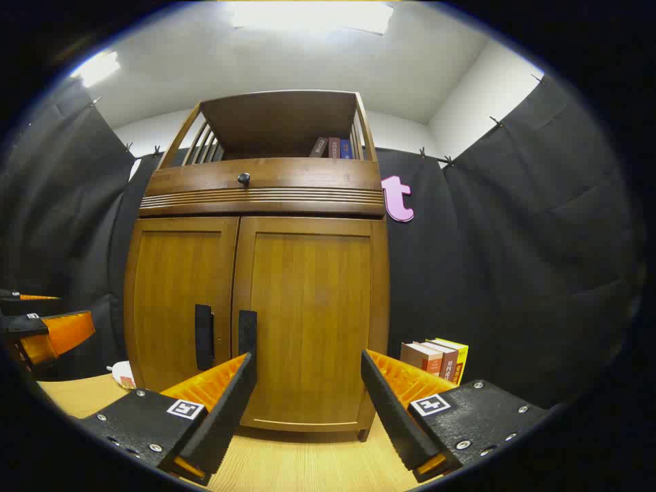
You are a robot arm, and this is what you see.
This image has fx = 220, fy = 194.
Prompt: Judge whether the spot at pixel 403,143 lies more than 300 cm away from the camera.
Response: No.

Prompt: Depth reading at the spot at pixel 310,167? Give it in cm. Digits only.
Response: 44.9

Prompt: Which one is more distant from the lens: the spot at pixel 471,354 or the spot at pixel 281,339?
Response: spot at pixel 471,354

